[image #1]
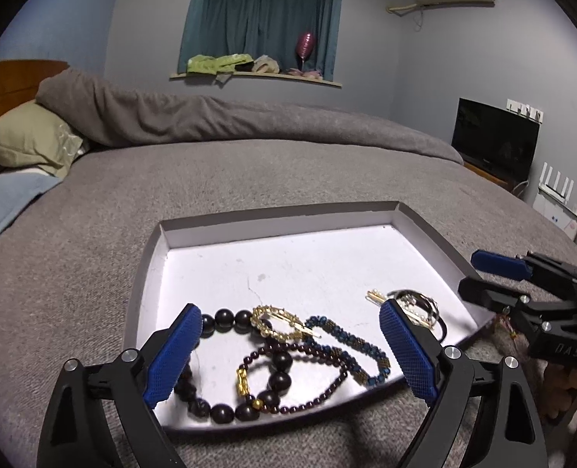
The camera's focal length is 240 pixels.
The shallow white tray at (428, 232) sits 0.25 m from the camera.
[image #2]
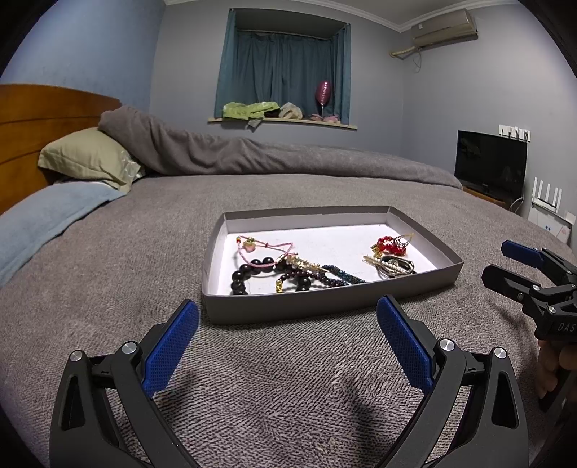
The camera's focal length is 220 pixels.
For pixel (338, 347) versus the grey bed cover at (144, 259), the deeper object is the grey bed cover at (144, 259).
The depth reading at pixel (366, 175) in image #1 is 0.51 m.
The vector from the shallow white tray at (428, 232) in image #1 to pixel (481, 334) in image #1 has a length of 0.14 m.
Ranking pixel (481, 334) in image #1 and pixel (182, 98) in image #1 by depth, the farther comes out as pixel (182, 98) in image #1.
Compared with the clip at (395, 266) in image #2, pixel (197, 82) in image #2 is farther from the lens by 1.46 m.
